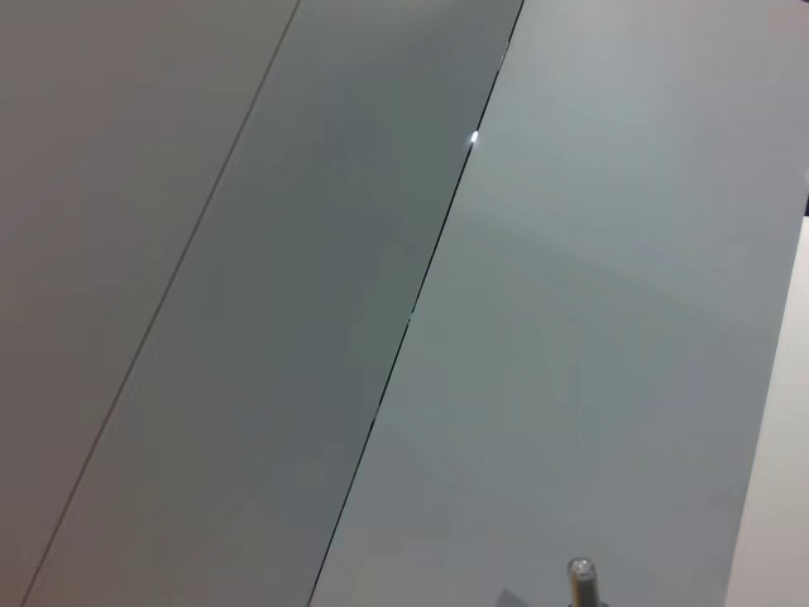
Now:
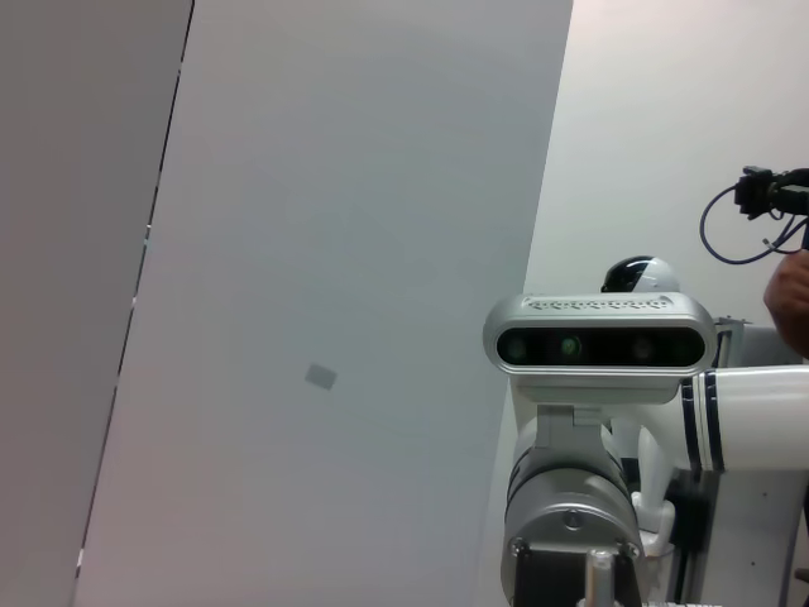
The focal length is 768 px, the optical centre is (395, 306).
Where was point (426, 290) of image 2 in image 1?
[630, 530]
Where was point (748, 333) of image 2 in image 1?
out of view
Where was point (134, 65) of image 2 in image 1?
[385, 292]
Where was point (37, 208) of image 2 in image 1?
[292, 401]
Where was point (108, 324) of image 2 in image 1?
[323, 515]
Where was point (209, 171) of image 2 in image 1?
[430, 387]
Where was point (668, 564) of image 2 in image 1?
out of view
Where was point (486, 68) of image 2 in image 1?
[703, 319]
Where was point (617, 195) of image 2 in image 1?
out of view
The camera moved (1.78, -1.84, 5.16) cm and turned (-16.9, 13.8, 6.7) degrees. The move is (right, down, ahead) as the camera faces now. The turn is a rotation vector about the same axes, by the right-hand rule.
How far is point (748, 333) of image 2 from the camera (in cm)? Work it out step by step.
In image 1: out of view, so can't triangulate
Estimated depth ≈ 188.8 cm
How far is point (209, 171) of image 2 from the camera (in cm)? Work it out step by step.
In image 1: (430, 387)
Lens distortion: small
With the camera's turn undone = (430, 387) rotated by (16.9, -13.8, -6.7) degrees = (237, 164)
Shift in x = 237 - 209 = 28 px
Pixels from centre = 237 - 395 = -158 px
Depth = (focal length × move right - pixels from centre × move ahead) / shift = (768 × 1.78 - (-158) × 5.16) / 28 = (1367.04 - (-815.28)) / 28 = 2182.32 / 28 = 77.9 cm
